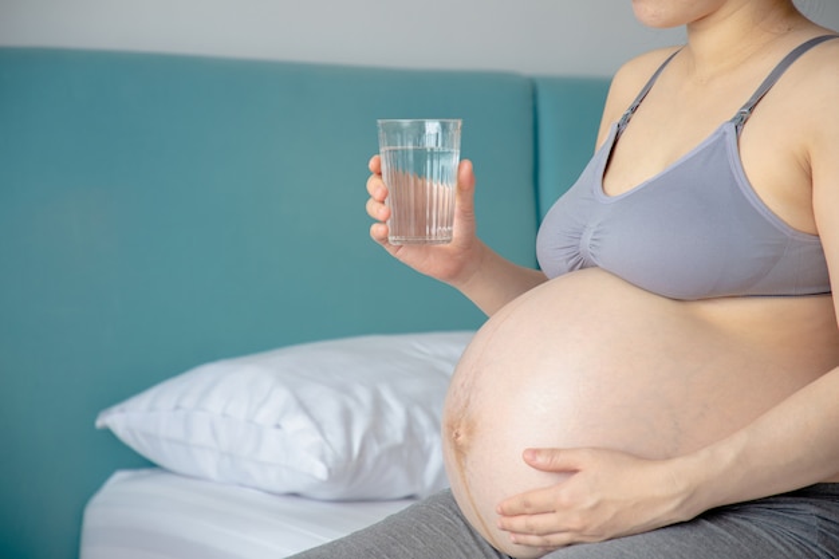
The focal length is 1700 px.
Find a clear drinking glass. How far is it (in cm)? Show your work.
Position in the image: (420, 177)
Endpoints: (420, 119), (421, 243)
Apparent size = √((421 − 420)² + (243 − 119)²) = 124 px
Actual size ≈ 11.7 cm
Distance from the camera = focal length × actual size / apparent size = 1700 × 11.7 / 124 = 160.4 cm
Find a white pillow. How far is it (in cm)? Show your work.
Position in the image: (303, 418)
Endpoints: (97, 426), (440, 408)
Apparent size = √((440 − 97)² + (426 − 408)²) = 343 px
Actual size ≈ 42.0 cm
Distance from the camera = focal length × actual size / apparent size = 1700 × 42.0 / 343 = 208.2 cm
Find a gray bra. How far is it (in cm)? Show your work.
Position in the image: (684, 223)
Endpoints: (544, 220), (820, 241)
Apparent size = √((820 − 544)² + (241 − 220)²) = 277 px
Actual size ≈ 24.4 cm
Distance from the camera = focal length × actual size / apparent size = 1700 × 24.4 / 277 = 149.7 cm
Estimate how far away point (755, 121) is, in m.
1.502
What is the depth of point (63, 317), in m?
2.191
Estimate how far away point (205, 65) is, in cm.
231.0
